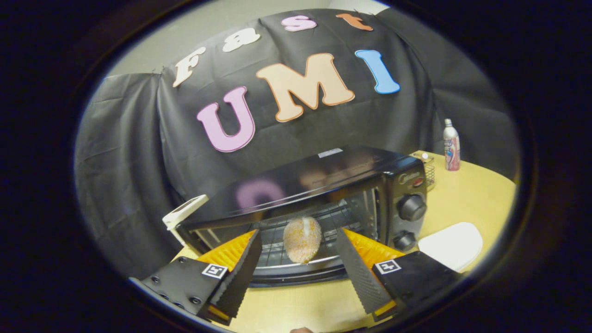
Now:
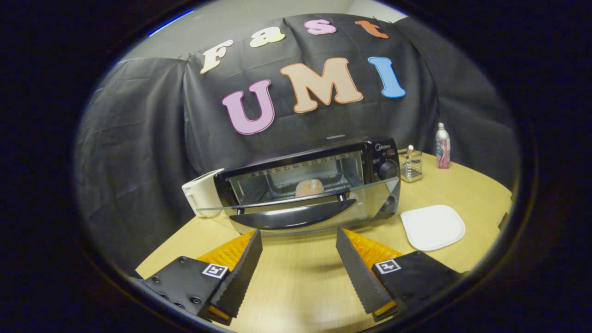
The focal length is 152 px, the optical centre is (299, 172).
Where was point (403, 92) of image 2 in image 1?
[397, 87]
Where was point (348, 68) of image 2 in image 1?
[333, 64]
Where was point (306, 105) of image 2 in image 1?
[290, 112]
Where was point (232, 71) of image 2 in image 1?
[205, 81]
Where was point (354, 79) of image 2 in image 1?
[341, 76]
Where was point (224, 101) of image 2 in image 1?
[198, 117]
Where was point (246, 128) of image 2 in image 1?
[225, 145]
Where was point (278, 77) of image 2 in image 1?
[255, 82]
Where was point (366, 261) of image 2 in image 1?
on the gripper
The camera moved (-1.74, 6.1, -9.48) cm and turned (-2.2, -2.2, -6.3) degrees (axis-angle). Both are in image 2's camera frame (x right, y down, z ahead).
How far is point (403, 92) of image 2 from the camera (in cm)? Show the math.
Same point in image 1: (397, 87)
Lens distortion: too large to triangulate
Depth by eye ≈ 55.4 cm
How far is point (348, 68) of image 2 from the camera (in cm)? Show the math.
Same point in image 1: (333, 64)
Lens distortion: too large to triangulate
Depth by eye ≈ 55.6 cm
